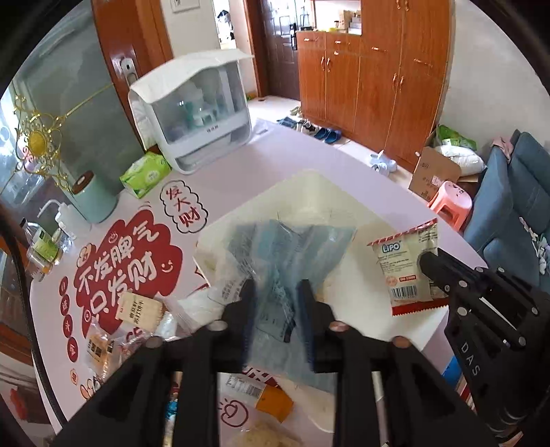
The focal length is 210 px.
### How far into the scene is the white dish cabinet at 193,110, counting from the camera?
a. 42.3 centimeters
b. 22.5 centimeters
a

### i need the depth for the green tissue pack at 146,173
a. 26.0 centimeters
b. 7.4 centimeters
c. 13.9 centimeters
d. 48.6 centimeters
d

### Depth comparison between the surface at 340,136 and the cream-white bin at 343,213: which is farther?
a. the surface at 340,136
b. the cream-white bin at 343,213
a

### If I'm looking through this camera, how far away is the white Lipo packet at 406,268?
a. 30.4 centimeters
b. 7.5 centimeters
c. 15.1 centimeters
c

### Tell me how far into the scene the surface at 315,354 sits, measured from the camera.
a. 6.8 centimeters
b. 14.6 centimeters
a

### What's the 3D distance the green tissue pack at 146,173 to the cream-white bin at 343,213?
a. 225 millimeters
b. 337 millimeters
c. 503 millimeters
c

